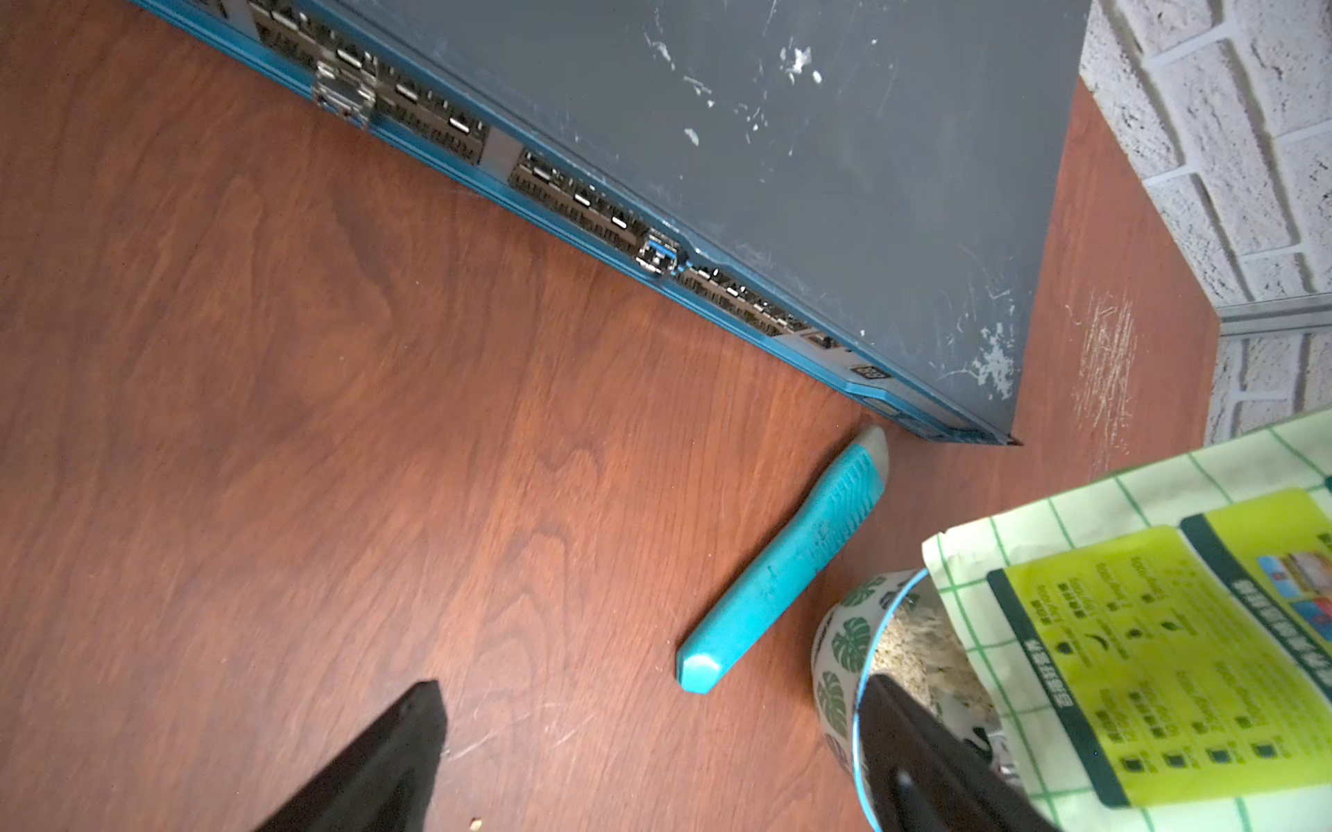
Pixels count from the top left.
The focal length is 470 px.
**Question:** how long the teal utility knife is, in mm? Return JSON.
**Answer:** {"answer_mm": 154}

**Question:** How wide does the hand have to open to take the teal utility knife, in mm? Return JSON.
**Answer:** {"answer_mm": 27}

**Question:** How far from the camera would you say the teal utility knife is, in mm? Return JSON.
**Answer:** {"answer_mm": 213}

